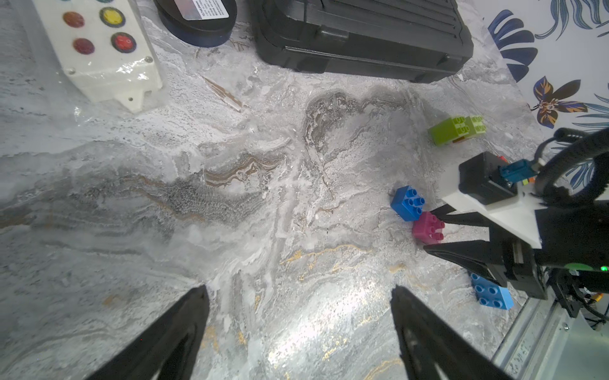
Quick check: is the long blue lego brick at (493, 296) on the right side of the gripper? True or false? True
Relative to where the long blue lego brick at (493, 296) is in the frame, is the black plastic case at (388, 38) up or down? Up
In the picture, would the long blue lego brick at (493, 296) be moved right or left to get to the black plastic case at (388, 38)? Left
